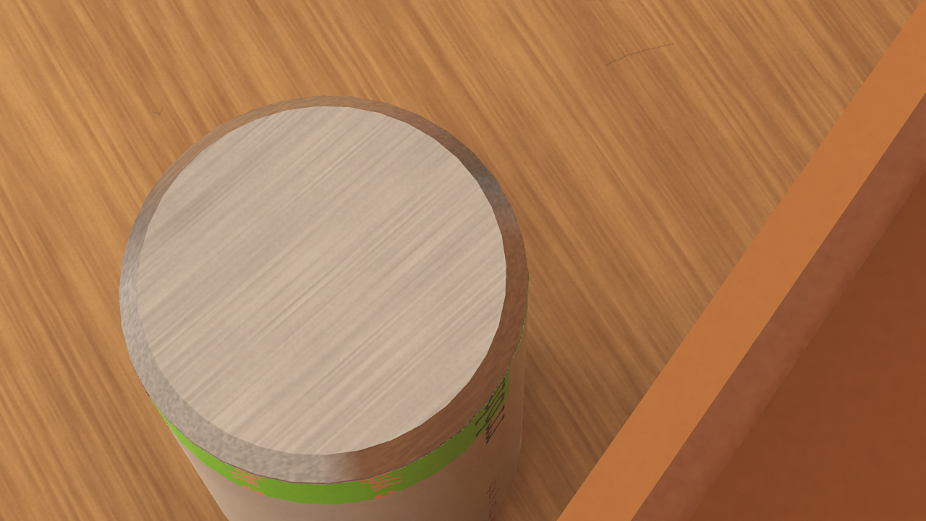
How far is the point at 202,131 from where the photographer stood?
0.469 metres

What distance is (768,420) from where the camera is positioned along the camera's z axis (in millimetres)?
438

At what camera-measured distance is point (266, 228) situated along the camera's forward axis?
342 millimetres

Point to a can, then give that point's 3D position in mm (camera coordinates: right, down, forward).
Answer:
(333, 315), at (-23, 10, 336)

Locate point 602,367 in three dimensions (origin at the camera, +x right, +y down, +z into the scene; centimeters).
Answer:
(3.3, 2.5, 44.6)

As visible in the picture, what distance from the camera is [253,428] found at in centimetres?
32.9

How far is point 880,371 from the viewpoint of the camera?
44.2 cm

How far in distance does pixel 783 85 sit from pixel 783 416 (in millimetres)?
86

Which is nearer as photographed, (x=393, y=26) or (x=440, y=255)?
(x=440, y=255)

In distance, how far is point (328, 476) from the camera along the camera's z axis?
0.329 meters

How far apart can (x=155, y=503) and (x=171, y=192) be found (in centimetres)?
11.7

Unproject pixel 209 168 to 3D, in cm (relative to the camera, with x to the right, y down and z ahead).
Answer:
(-4.6, -1.7, 34.6)

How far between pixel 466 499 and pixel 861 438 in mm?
104

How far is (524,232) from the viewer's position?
1.503 feet

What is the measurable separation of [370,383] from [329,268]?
23mm

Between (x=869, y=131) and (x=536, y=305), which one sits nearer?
(x=869, y=131)

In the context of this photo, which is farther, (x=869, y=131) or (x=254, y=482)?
(x=254, y=482)

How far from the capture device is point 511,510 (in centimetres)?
43.5
